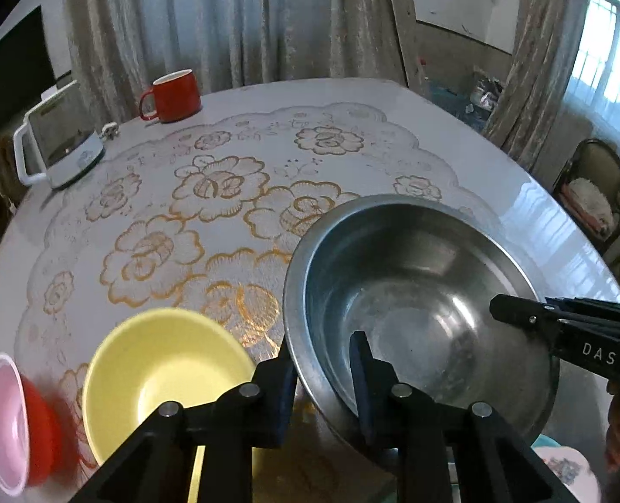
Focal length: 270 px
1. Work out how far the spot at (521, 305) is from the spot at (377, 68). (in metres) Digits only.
1.60
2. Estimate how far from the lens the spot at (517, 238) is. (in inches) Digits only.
9
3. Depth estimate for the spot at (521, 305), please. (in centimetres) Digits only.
13
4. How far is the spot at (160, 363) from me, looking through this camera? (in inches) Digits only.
6
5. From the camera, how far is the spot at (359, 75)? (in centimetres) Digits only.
134
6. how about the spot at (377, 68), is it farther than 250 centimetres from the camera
Nope
